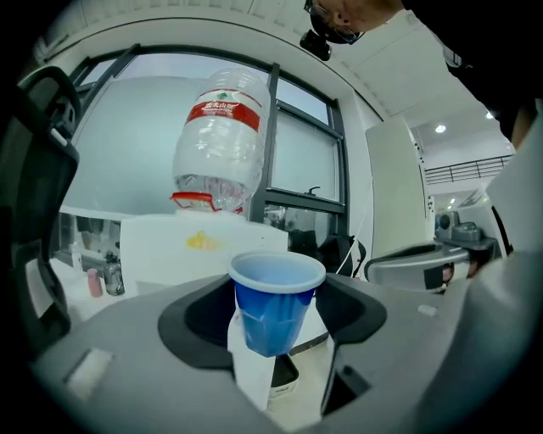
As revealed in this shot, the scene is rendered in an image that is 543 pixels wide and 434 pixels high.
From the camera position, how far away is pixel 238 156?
0.261 meters

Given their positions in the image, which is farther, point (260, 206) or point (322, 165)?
point (322, 165)

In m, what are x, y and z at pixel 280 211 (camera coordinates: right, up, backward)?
(0.057, 0.030, -0.974)

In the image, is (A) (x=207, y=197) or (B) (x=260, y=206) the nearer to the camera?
(A) (x=207, y=197)

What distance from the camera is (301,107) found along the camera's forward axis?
1081 millimetres

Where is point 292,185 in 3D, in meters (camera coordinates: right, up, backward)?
(0.150, 0.236, -0.977)

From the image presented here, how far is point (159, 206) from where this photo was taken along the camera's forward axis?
0.622 metres

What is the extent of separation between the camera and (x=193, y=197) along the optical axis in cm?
20.9

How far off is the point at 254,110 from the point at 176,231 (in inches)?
12.70

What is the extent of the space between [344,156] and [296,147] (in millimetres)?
601

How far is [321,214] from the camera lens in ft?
3.875

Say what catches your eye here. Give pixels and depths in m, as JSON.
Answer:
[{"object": "cup", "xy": [273, 318], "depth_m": 0.067}]

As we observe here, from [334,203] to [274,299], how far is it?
1204 millimetres

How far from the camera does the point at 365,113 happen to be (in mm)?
1099

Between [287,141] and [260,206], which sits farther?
[287,141]

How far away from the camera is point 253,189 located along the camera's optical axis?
33.5 cm

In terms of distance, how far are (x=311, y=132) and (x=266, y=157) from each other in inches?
25.16

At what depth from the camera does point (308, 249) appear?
111.1cm
